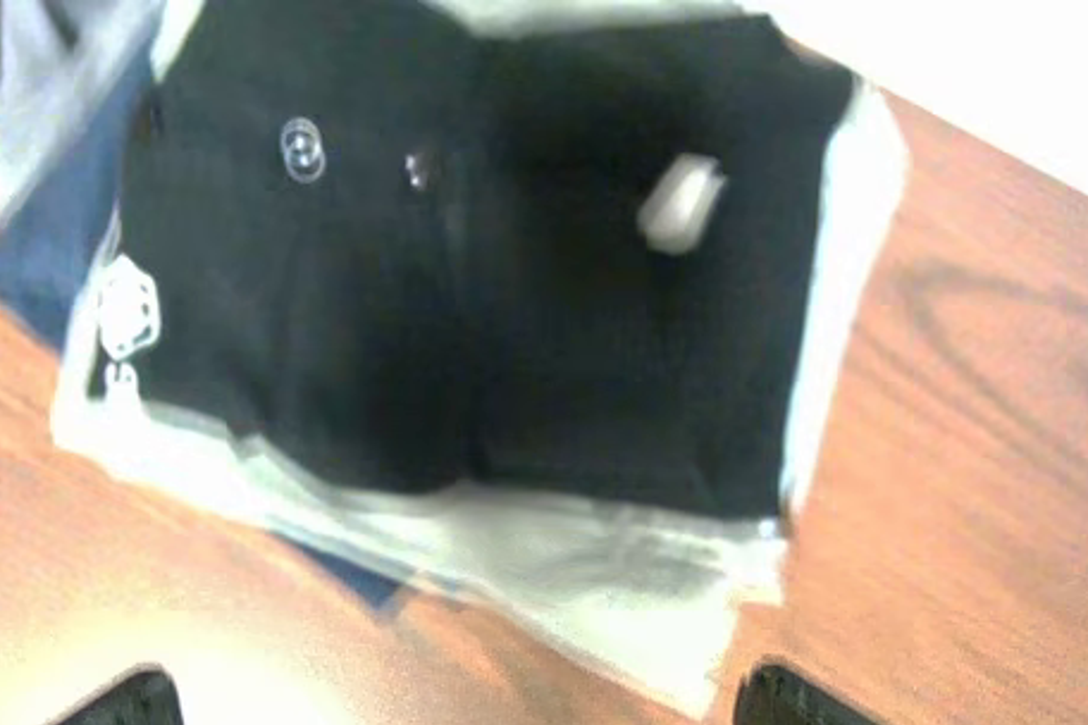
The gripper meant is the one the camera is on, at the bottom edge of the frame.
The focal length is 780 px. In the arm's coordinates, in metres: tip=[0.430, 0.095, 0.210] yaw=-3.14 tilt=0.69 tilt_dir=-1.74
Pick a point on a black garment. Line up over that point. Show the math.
Black garment: pixel (437, 323)
Going straight down, the gripper lands at: (380, 637)
Error right in the image ≈ 0.010 m
Error up in the image ≈ 0.098 m
Image right, in the arm's axes = (cos(yaw), sin(yaw)) = (cos(-3.14), sin(-3.14)) = (-1.000, -0.002)
Image up, in the arm's axes = (-sin(yaw), cos(yaw)) = (0.002, -1.000)
Move = error right * image right + error up * image up = 0.010 * (-1.000, -0.002) + 0.098 * (0.002, -1.000) = (-0.010, -0.098) m
New position = tip + move = (0.430, 0.095) + (-0.010, -0.098) = (0.420, -0.003) m
Length of the move = sqrt((-0.010)^2 + (-0.098)^2) = 0.099 m
Lined up already (within 0.02 m)? 0.099 >= 0.02, so no
